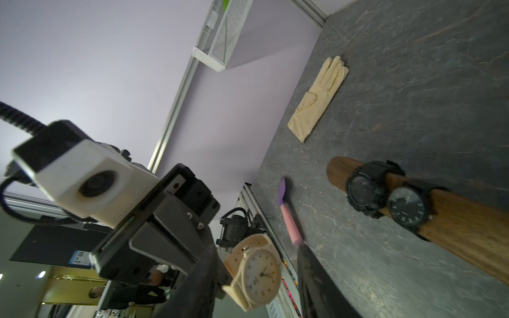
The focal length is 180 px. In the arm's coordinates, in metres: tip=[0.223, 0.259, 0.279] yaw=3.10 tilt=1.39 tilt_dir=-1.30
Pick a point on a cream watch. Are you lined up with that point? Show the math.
Cream watch: pixel (253, 261)
Spot straight below the gripper: (464, 297)
Offset right in the picture ≈ -0.025 m
Offset up in the picture ≈ 0.005 m
Picture right, in the arm's axes = (cos(yaw), sin(yaw)) = (cos(3.10), sin(3.10)) = (-0.999, 0.042)
Picture up, in the arm's axes = (-sin(yaw), cos(yaw)) = (-0.042, -0.999)
Move = offset right * picture right + offset up * picture up = -0.025 * (-0.999, 0.042) + 0.005 * (-0.042, -0.999) = (0.025, -0.006) m
Goal = tip + move = (0.223, 0.259) + (0.025, -0.006) = (0.248, 0.253) m
Length of the move = sqrt(0.025^2 + (-0.006)^2) = 0.026 m
Lined up (within 0.02 m)? 0.026 >= 0.02, so no
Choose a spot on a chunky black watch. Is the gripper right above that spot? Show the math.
Chunky black watch: pixel (366, 189)
Spot straight below the gripper: (464, 297)
Offset right in the picture ≈ -0.005 m
Offset up in the picture ≈ 0.100 m
Picture right, in the arm's axes = (cos(yaw), sin(yaw)) = (cos(3.10), sin(3.10)) = (-0.999, 0.042)
Picture up, in the arm's axes = (-sin(yaw), cos(yaw)) = (-0.042, -0.999)
Move = offset right * picture right + offset up * picture up = -0.005 * (-0.999, 0.042) + 0.100 * (-0.042, -0.999) = (0.001, -0.100) m
Goal = tip + move = (0.223, 0.259) + (0.001, -0.100) = (0.224, 0.159) m
Length of the move = sqrt(0.001^2 + (-0.100)^2) = 0.100 m
Lined up (within 0.02 m)? 0.100 >= 0.02, so no
